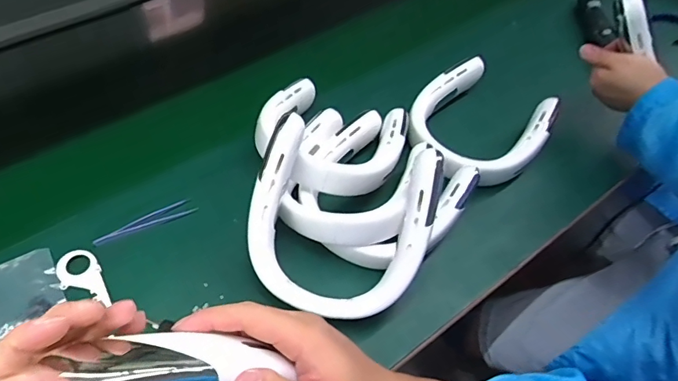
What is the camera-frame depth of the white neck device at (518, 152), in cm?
65.6
